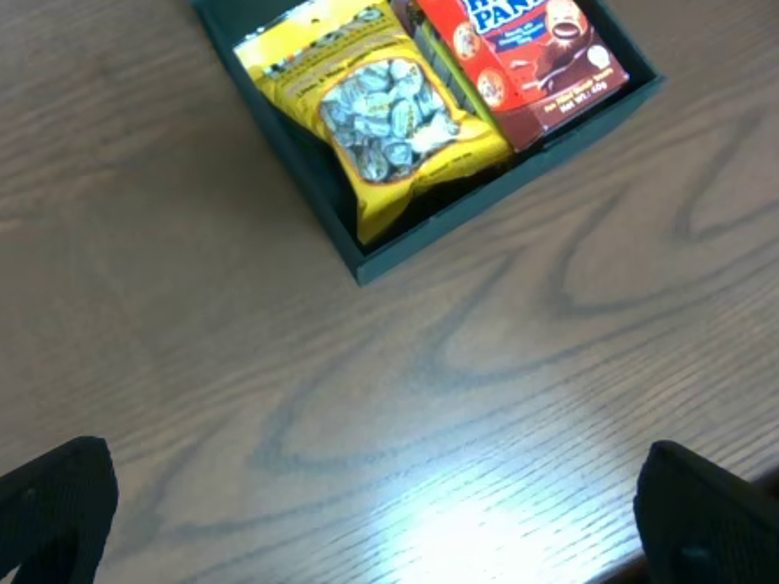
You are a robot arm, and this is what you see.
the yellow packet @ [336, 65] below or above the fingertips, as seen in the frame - Above
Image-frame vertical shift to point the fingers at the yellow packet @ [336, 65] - Up
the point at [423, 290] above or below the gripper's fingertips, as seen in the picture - Above
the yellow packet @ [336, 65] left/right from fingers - 2.1 cm left
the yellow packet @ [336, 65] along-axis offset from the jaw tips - 30.4 cm
